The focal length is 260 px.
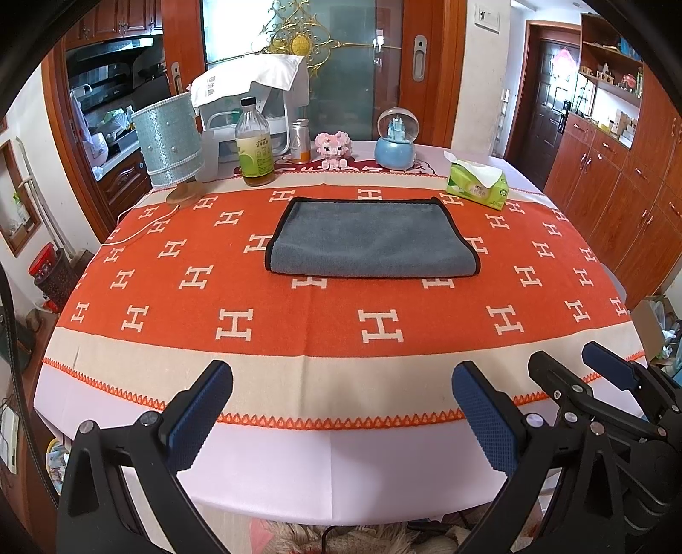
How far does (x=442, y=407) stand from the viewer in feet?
0.771

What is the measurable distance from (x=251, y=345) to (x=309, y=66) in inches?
30.61

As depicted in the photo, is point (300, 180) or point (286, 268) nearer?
point (286, 268)

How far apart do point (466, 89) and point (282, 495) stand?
40.00 inches

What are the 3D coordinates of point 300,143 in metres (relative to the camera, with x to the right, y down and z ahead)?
(-0.096, -0.355, 0.567)

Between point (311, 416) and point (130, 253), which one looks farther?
point (130, 253)

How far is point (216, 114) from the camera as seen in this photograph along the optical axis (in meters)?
0.482

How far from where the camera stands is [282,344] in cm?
28.5

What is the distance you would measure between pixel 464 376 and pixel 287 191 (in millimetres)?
501

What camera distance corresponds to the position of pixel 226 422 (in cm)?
22.3

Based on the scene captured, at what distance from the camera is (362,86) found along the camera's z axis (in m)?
0.649

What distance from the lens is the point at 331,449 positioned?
0.212 m

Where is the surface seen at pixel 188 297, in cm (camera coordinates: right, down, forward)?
(-21.3, 1.2, 32.8)

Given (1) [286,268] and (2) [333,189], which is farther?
(2) [333,189]

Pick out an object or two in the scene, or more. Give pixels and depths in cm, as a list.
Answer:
- pink toy [335,147]: 55.1 cm
- green tissue box [478,181]: 44.9 cm
- grey towel [372,238]: 38.7 cm
- orange patterned tablecloth [299,333]: 29.4 cm
- small can [301,140]: 56.4 cm
- silvery lamp [171,145]: 37.5 cm

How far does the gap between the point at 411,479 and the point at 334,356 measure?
15.2cm

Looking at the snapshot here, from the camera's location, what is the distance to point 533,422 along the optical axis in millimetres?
61

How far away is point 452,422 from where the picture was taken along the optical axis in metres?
0.223
